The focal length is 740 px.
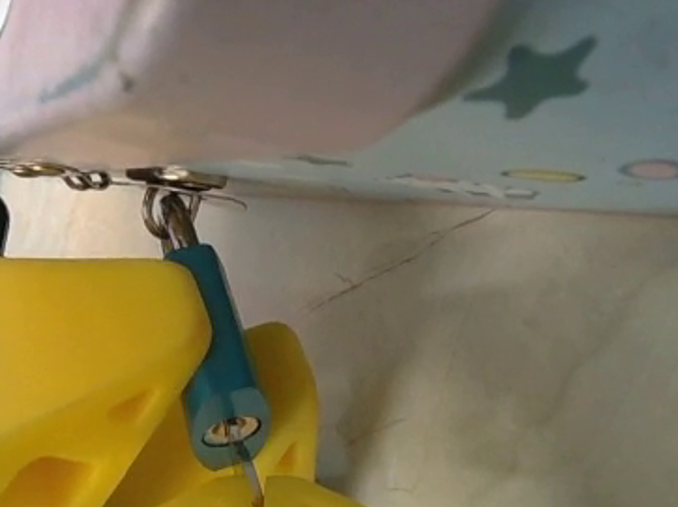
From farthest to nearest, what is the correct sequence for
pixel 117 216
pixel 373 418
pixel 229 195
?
1. pixel 117 216
2. pixel 229 195
3. pixel 373 418

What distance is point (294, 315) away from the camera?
0.163 meters

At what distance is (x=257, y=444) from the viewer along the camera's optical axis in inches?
4.09

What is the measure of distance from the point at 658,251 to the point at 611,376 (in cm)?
1.7

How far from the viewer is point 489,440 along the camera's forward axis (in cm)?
11.2

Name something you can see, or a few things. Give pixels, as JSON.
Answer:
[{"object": "key", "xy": [253, 476]}]

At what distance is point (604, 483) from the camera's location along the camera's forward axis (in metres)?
0.096

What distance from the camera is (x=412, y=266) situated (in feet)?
0.430

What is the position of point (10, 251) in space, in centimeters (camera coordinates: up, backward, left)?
(0.1, -52.3, 24.5)

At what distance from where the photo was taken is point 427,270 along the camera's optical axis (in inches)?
5.02

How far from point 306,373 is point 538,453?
3.4 centimetres

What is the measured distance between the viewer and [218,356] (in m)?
0.095

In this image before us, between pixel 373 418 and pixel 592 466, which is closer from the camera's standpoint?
pixel 592 466

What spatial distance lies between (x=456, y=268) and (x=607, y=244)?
0.028m

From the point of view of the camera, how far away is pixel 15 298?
90 millimetres

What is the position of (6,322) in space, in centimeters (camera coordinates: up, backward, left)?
(-0.9, -8.7, 4.1)

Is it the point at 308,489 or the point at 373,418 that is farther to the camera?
the point at 373,418
